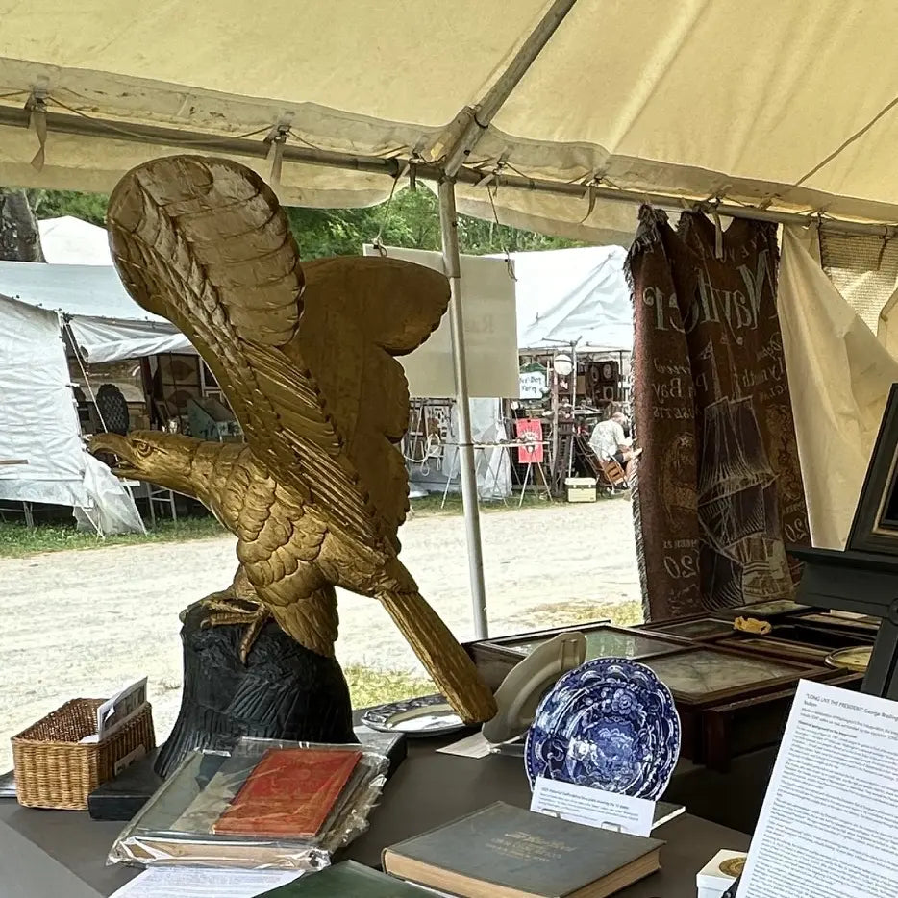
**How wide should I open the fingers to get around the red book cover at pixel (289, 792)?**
12.9 cm

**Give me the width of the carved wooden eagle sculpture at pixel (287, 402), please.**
52.6 cm

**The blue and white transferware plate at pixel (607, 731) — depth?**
219.9 cm

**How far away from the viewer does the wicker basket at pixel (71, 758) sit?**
233.7 cm

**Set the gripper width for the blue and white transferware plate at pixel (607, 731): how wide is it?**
21.1 cm

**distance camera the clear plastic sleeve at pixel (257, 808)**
210.9 cm

